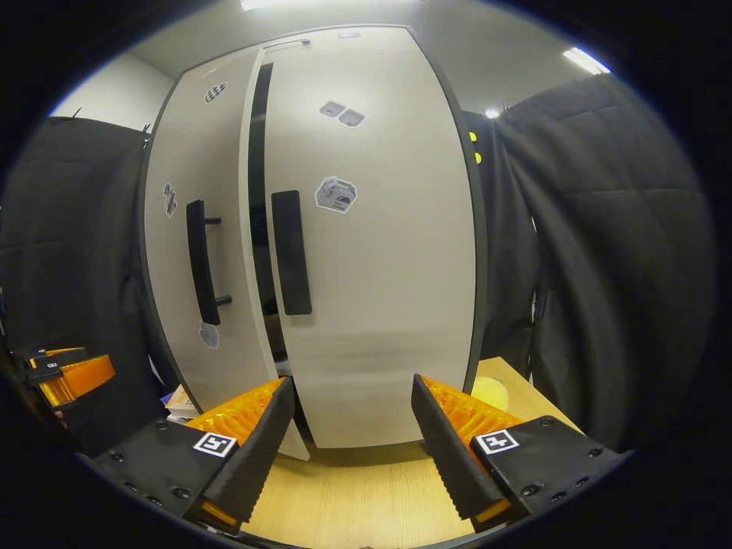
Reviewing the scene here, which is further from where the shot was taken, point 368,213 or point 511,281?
point 511,281

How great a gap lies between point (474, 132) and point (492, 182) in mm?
326

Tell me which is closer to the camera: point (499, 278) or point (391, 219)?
point (391, 219)

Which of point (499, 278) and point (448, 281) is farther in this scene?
point (499, 278)

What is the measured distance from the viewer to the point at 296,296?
0.256 metres

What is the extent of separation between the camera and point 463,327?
0.287m

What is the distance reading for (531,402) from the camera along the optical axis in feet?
1.596

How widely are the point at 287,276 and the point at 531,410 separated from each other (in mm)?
721

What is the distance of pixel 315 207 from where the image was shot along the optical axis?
0.248m

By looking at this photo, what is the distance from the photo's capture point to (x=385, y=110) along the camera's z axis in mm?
236

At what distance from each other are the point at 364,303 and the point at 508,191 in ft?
3.512

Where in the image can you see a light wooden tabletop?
[358, 487]

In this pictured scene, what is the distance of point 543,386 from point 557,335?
0.250 metres

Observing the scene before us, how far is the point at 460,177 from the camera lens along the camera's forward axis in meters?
0.259

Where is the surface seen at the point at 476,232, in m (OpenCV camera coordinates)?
(0.135, -0.057, 0.271)

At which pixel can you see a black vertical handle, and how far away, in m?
(291,252), 0.248 m

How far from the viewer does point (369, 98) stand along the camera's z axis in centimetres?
23.1

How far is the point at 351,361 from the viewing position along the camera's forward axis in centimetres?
28.1

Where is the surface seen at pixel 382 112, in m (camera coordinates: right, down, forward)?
(0.024, -0.224, 0.236)
